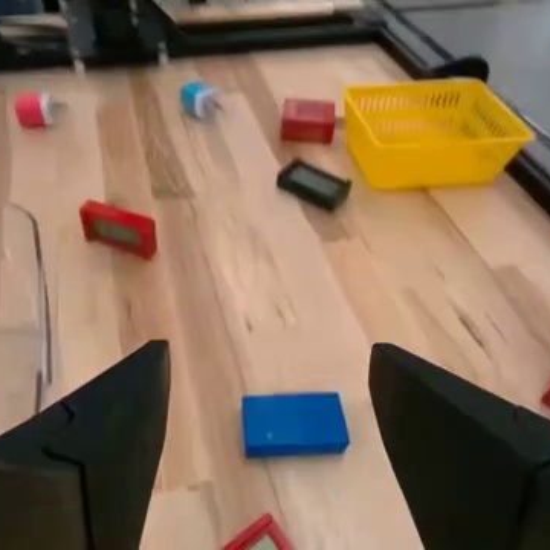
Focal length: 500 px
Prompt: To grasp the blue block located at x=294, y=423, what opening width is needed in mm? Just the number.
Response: 38

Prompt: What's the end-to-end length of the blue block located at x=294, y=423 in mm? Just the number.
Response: 62

